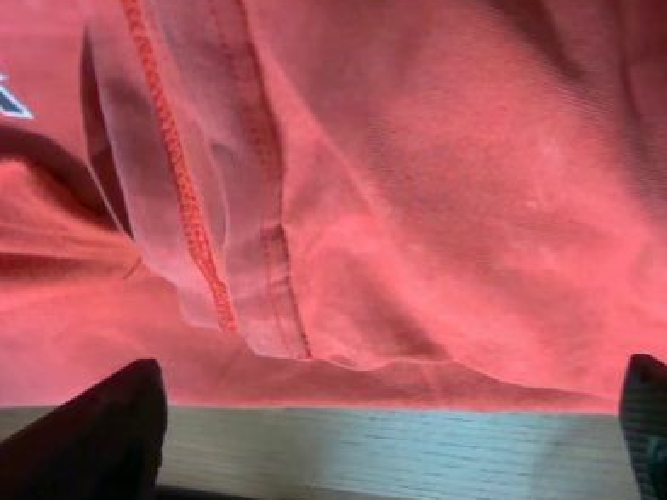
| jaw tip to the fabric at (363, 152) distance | 6 centimeters |
